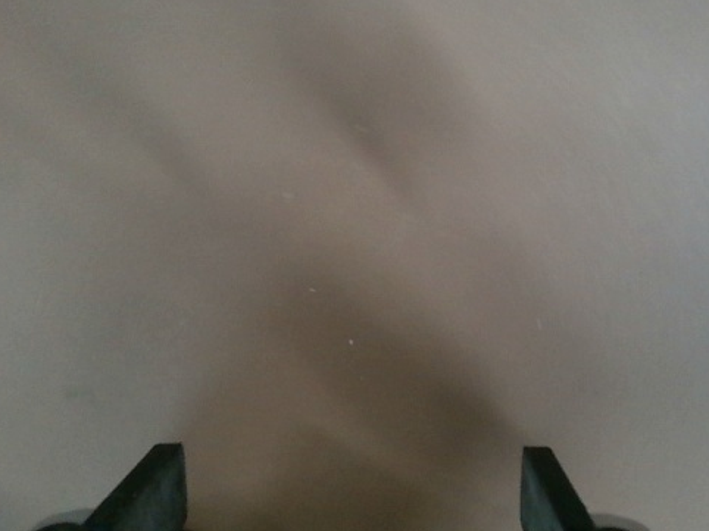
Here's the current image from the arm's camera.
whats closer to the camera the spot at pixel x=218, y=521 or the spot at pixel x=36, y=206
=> the spot at pixel x=36, y=206
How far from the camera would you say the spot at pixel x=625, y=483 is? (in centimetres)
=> roughly 31.4 centimetres
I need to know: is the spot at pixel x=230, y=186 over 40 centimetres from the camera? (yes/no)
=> no
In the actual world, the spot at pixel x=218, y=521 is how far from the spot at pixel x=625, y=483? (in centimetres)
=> roughly 27.0 centimetres
